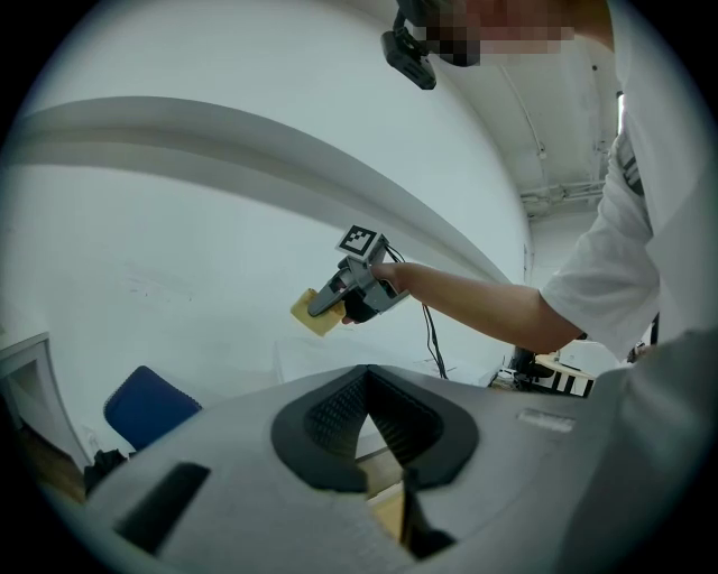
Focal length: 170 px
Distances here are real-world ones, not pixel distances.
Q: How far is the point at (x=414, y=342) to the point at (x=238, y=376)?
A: 75.5 centimetres
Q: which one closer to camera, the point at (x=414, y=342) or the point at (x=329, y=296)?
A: the point at (x=329, y=296)
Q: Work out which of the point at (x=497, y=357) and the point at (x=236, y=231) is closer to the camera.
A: the point at (x=236, y=231)
